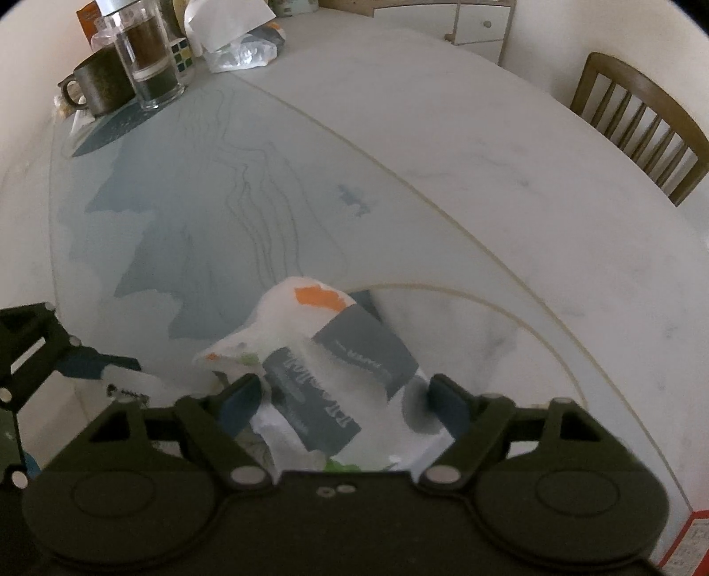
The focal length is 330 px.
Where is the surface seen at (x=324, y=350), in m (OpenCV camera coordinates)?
(-0.008, 0.019, 0.131)

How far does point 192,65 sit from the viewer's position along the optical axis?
1.250 feet

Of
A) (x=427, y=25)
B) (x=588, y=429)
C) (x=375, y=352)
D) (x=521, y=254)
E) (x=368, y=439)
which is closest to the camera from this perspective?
(x=588, y=429)

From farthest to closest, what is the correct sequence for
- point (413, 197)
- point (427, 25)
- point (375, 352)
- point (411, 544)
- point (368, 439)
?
point (427, 25)
point (413, 197)
point (375, 352)
point (368, 439)
point (411, 544)

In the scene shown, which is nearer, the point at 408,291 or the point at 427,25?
the point at 408,291

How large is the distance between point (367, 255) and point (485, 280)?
8.0cm

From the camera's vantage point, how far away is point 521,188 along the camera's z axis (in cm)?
24.0

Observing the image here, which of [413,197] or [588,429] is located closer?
[588,429]

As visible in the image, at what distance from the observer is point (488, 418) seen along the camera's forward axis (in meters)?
0.077

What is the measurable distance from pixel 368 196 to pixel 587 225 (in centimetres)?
19.4

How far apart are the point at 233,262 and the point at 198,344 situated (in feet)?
0.200

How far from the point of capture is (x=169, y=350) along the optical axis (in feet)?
0.620

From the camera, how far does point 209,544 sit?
3.7 cm

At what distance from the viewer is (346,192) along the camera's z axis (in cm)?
23.9

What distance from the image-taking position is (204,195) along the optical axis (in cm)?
24.5

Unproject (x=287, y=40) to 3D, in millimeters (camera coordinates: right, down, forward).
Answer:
(-93, -418, 398)

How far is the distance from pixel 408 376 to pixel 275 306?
0.217 feet

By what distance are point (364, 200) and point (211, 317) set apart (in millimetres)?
135

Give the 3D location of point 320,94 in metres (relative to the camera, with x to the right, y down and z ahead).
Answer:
(-0.027, -0.226, 0.307)

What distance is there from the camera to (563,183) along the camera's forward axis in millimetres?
246

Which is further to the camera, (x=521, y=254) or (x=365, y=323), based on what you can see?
(x=521, y=254)

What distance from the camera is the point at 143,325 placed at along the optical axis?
197mm

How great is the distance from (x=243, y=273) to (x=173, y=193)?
0.118 metres
